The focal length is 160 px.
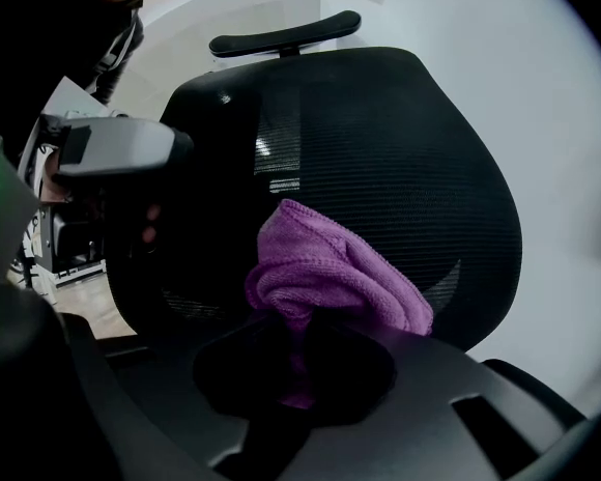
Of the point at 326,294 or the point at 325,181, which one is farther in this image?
the point at 325,181

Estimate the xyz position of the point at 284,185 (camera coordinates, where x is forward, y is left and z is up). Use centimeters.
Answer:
(12.0, 1.3, 4.5)

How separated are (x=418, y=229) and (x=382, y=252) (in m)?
0.034

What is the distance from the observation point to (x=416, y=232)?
102mm

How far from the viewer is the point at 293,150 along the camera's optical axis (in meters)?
0.123

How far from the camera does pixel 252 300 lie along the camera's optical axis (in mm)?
99

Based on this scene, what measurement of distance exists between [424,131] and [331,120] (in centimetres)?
9.2

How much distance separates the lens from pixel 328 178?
0.116 metres

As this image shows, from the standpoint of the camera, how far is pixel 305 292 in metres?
0.087

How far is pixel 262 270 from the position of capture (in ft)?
0.313

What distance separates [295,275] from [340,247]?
3.1cm

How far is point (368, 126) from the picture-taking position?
11.6 centimetres

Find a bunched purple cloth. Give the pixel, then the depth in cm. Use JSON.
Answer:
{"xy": [330, 269], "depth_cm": 8.3}

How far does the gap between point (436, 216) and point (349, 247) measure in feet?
0.265

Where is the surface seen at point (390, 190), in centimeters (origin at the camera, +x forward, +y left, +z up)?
(10.8, -7.0, 3.8)

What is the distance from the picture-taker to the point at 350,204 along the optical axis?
0.111 meters

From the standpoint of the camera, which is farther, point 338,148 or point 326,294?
point 338,148
